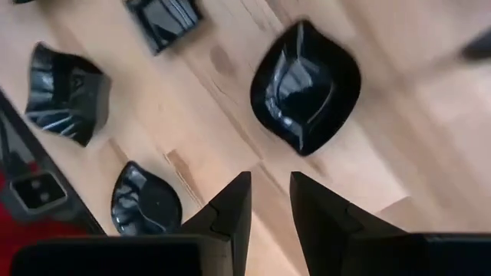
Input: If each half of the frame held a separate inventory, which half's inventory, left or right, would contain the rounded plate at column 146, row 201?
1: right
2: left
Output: 2
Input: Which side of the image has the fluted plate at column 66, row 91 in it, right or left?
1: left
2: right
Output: 1
